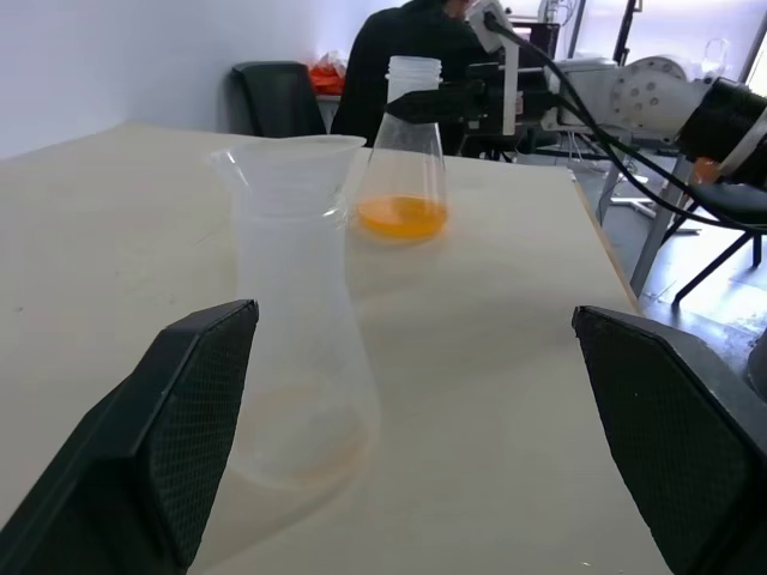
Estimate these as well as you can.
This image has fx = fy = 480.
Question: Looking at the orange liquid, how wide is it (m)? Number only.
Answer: 0.037

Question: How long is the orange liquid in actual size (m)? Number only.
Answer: 0.081

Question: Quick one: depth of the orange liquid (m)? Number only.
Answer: 0.424

